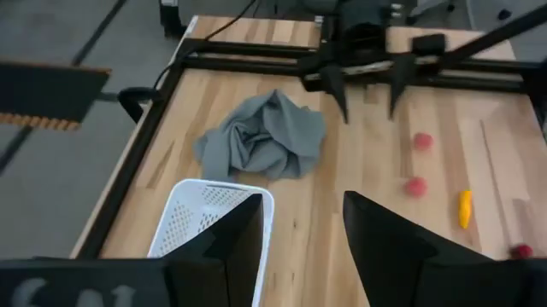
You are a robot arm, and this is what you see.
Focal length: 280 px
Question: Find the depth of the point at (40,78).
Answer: About 196.1 centimeters.

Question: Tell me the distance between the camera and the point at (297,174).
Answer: About 48.3 centimeters.

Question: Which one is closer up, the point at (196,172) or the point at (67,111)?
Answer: The point at (196,172).

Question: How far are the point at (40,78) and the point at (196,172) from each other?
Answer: About 220.5 centimeters.

